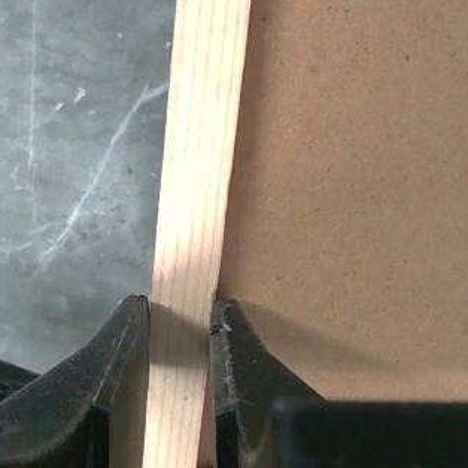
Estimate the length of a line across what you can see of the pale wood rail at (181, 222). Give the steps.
True size ≈ 1.6 cm
Endpoints: (157, 220), (224, 227)
Size in the image = √((224 − 157)² + (227 − 220)²) = 67 px
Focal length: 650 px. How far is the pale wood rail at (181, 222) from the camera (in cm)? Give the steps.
Distance from the camera = focal length × true size ÷ size in the image = 650 × 1.6 ÷ 67 = 15.5 cm
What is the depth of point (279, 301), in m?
0.175
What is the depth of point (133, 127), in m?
0.291
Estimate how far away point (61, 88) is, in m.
0.298
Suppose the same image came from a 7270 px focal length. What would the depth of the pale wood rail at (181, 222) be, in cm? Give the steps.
Distance from the camera = focal length × true size ÷ size in the image = 7270 × 1.6 ÷ 67 = 173.6 cm
